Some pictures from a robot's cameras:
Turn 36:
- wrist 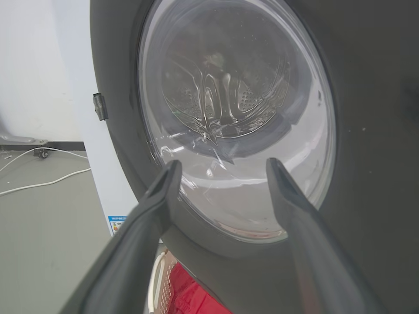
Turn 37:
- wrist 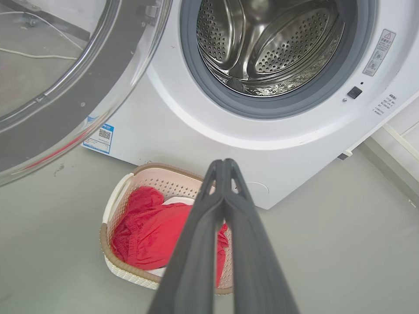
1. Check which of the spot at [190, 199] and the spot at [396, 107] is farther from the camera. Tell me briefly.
Looks like the spot at [190, 199].
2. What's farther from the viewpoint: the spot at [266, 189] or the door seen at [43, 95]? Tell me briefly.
I think the spot at [266, 189].
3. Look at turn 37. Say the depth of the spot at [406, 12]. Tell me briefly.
Its depth is about 30.0 centimetres.
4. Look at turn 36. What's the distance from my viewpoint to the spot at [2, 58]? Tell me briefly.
Estimated at 88.7 centimetres.
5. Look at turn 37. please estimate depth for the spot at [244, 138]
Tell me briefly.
Close to 53.2 centimetres.
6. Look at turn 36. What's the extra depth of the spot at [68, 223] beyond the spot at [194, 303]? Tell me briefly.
Estimated 31.7 centimetres.
